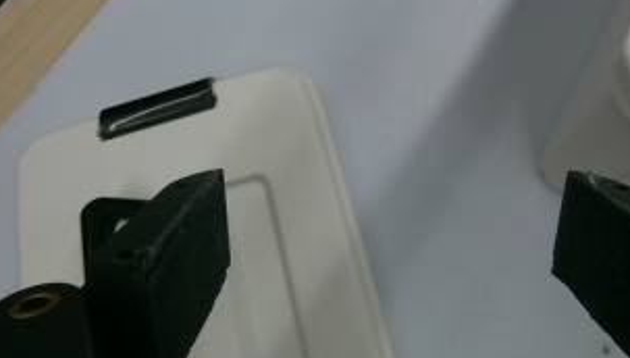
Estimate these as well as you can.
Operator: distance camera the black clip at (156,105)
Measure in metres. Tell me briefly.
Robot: Somewhere near 0.268 m.
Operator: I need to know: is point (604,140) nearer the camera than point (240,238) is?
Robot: Yes
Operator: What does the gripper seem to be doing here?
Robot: It seems to be reaching down near a pale, flat lid-like object on a table.
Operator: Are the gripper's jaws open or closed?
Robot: The jaws are open, with a wide gap between them.
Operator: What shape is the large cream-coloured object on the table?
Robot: It looks like a rectangle with rounded corners.
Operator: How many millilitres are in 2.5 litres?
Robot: 2,500 millilitres
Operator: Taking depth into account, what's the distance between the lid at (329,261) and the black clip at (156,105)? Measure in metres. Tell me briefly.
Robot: Around 0.135 m, point to point.
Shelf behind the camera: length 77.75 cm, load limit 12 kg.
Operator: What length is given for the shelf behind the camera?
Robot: 77.75 cm
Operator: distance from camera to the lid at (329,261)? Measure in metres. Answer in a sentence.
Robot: It's roughly 0.229 m from the lens.
